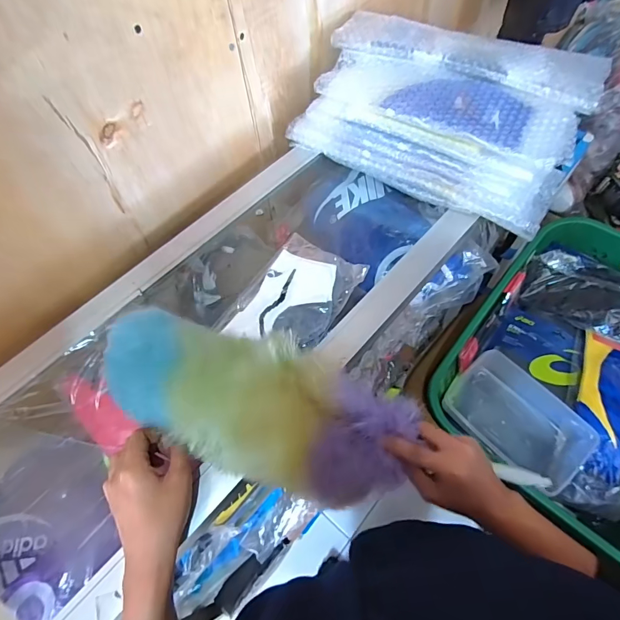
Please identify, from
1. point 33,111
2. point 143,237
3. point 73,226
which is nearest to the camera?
point 33,111

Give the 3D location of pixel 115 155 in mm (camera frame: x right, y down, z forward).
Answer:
(-239, -191, 469)

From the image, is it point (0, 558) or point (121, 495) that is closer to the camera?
point (121, 495)

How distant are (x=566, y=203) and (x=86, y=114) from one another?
4.507 ft

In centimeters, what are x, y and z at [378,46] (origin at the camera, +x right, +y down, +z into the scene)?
(9.9, -38.0, 54.9)

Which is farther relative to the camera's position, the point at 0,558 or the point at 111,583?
the point at 0,558

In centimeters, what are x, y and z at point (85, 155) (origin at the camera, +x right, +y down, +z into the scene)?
(-26.2, -18.0, 44.3)

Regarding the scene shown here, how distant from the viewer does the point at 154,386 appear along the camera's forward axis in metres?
0.36

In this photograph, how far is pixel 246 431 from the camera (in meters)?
0.35

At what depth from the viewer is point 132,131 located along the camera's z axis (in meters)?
0.47

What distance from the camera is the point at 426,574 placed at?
0.41 metres

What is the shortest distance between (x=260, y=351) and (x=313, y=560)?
1037mm

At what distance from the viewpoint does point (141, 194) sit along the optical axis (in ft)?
1.72

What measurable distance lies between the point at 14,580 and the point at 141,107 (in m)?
0.59

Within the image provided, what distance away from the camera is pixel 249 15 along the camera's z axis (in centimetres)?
49.5

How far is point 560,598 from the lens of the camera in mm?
257

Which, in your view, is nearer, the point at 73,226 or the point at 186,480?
the point at 186,480

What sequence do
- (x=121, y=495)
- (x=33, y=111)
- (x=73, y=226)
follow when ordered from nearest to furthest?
(x=121, y=495), (x=33, y=111), (x=73, y=226)

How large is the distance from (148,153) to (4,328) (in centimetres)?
30.3

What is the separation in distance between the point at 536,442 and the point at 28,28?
0.91m

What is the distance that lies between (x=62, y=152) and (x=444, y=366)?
676mm

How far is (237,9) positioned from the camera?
0.48m

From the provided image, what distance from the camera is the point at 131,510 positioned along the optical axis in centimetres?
32.3
